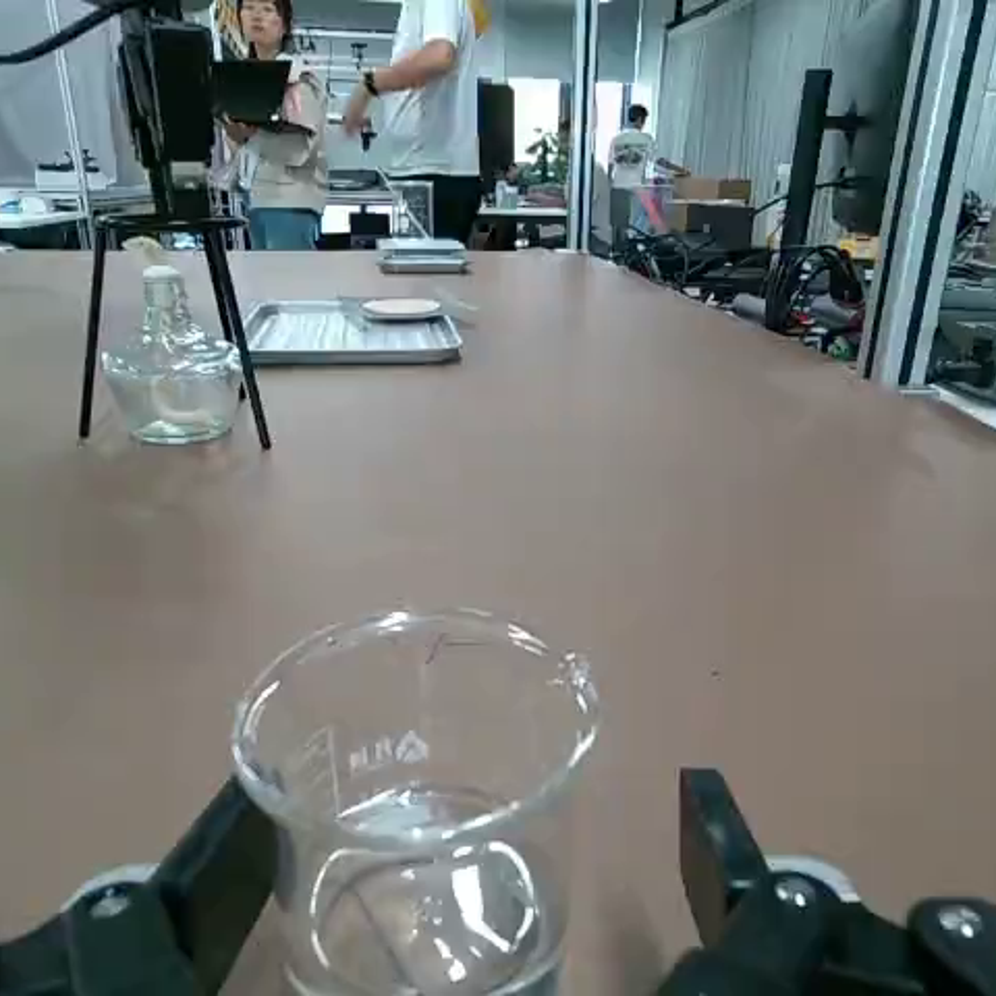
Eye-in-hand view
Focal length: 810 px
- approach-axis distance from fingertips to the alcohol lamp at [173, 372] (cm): 31.3
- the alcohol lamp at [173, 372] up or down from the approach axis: up
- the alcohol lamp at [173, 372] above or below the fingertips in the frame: above
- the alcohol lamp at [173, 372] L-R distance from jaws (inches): left by 7.7
